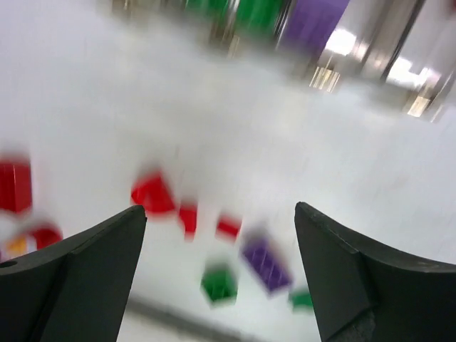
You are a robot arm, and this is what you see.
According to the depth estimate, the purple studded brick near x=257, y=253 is 11.5 inches from the camera.
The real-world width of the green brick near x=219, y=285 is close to 1.5 inches.
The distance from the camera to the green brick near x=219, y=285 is 12.4 inches.
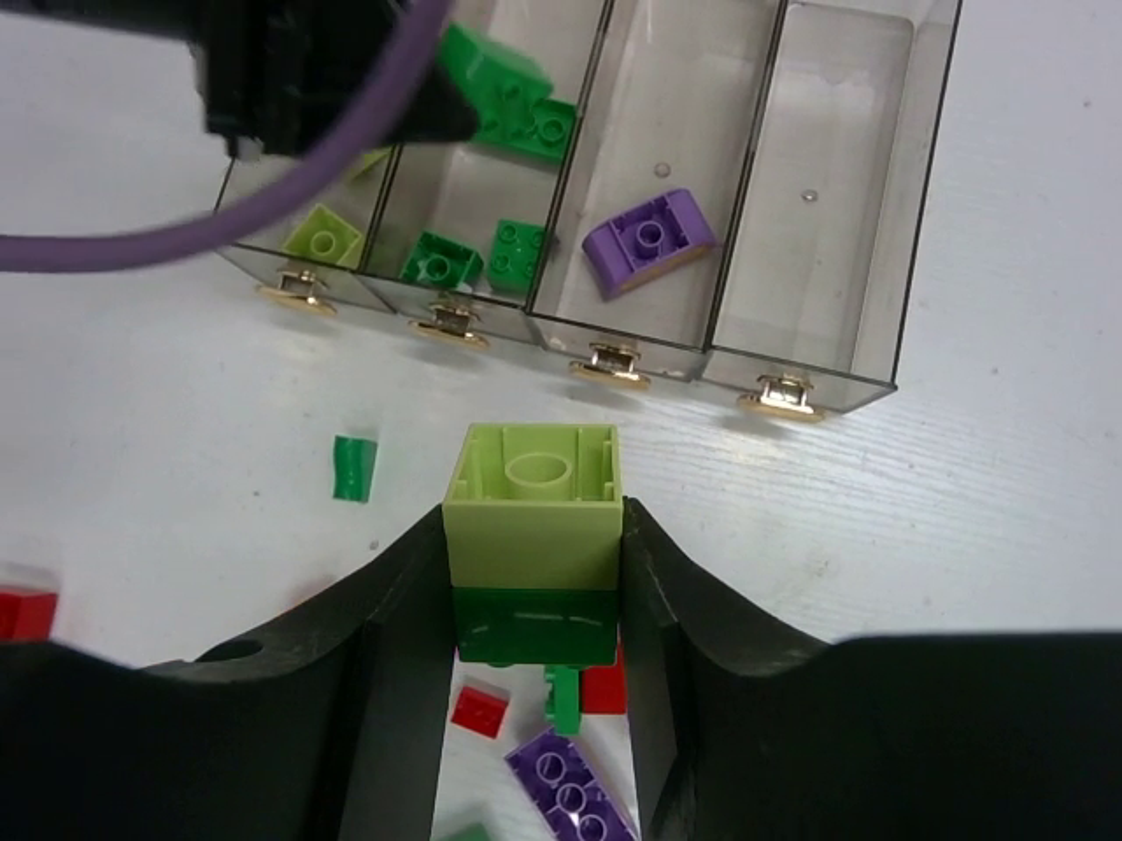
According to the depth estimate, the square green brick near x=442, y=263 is 13.9 inches from the camera.
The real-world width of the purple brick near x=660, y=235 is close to 1.4 inches.
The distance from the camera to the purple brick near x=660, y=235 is 13.7 inches.
